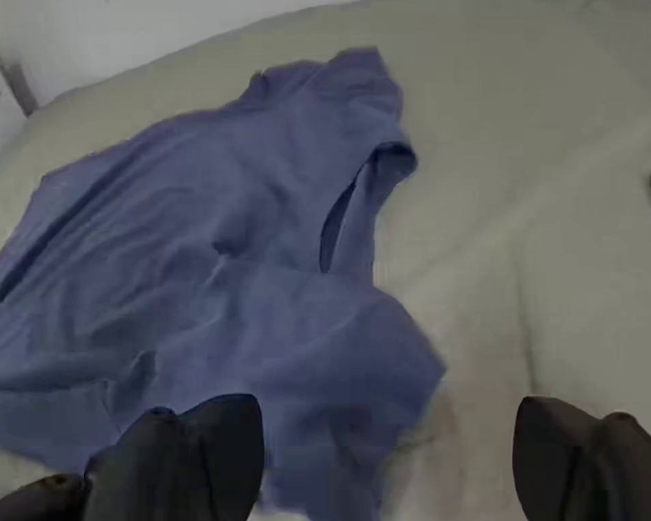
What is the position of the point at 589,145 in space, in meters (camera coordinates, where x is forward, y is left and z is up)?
(0.277, -0.232, 0.101)

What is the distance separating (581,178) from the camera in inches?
10.24

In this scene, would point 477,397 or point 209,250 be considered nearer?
point 477,397

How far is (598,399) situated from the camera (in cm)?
16.8

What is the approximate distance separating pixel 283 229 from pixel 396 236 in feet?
0.32

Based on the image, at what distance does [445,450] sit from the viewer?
0.610 ft

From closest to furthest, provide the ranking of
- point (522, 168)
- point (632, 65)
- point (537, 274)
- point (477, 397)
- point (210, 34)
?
1. point (477, 397)
2. point (537, 274)
3. point (522, 168)
4. point (632, 65)
5. point (210, 34)

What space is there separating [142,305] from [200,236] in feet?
0.26

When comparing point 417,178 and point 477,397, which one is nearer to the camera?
point 477,397

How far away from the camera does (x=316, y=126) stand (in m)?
0.40

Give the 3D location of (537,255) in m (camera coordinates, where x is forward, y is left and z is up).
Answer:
(0.235, -0.144, 0.001)

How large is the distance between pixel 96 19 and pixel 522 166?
1.48m

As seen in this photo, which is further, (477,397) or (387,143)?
(387,143)

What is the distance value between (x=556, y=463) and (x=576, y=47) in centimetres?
54.5

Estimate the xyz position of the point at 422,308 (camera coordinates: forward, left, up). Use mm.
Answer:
(242, -62, -31)

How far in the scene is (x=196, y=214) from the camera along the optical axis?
365 mm

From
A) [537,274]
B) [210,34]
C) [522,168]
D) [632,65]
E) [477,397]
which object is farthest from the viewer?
[210,34]

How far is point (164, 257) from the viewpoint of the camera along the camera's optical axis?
0.34 meters

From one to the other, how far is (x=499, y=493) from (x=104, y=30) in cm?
159.0

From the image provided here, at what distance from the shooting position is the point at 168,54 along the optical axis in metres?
1.14

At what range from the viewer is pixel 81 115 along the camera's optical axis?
34.36 inches

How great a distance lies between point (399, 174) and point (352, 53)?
0.27 metres

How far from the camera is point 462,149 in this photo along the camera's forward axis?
1.065 ft
